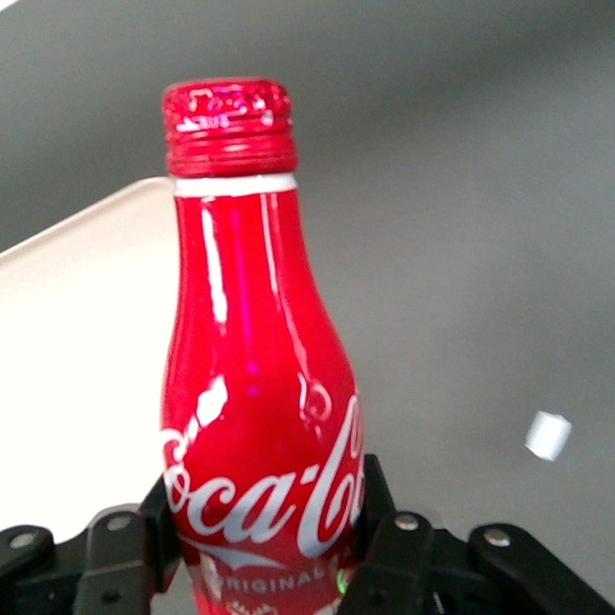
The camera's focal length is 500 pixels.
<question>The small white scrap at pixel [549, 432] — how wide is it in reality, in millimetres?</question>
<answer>About 24 millimetres.</answer>
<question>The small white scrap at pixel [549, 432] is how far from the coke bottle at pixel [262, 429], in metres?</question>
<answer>About 0.302 metres.</answer>
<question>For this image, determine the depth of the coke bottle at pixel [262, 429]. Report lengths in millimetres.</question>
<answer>About 104 millimetres.</answer>
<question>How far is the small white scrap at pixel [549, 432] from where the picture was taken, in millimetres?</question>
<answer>About 339 millimetres.</answer>
